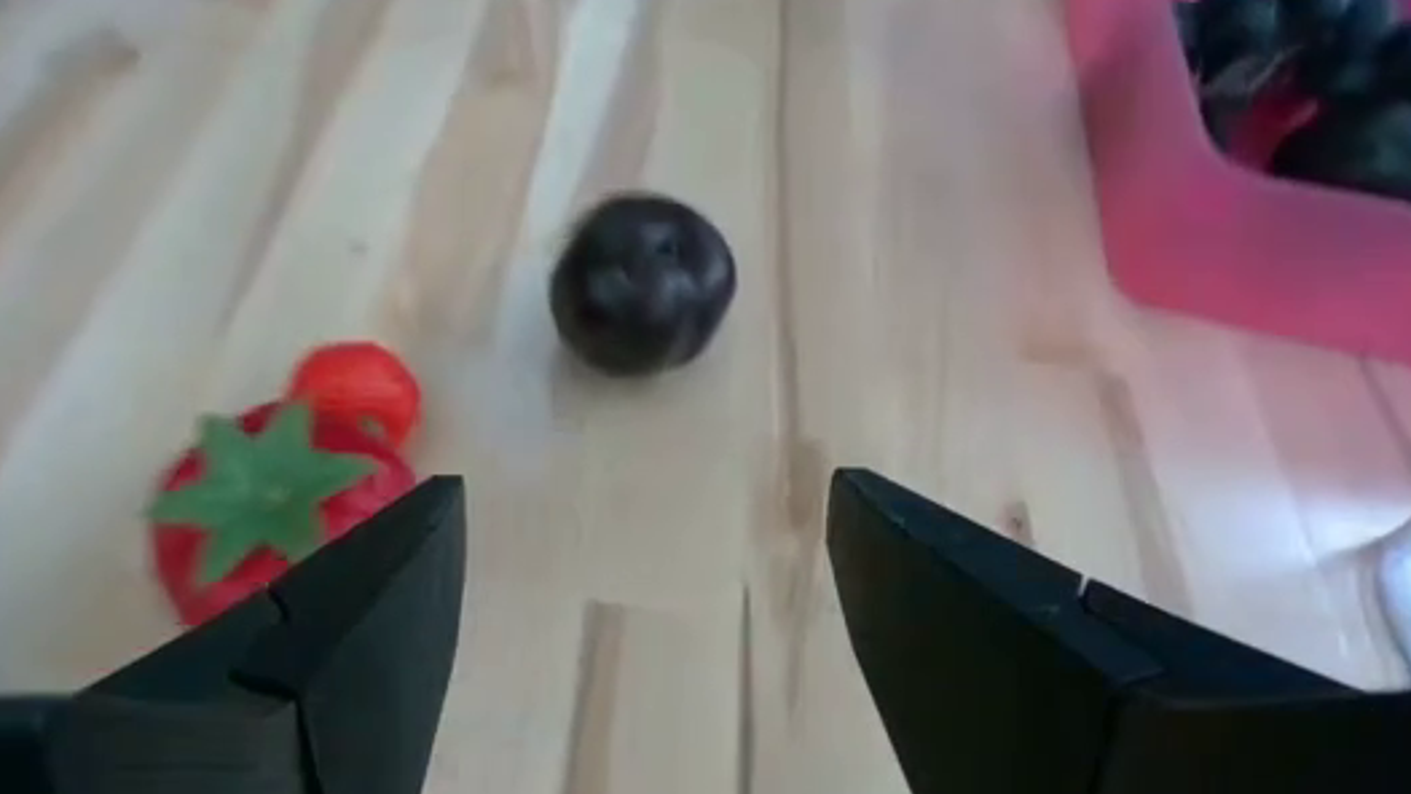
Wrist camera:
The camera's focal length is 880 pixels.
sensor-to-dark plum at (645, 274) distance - 25 cm
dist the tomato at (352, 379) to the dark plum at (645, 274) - 9 cm
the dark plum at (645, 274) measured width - 5 cm
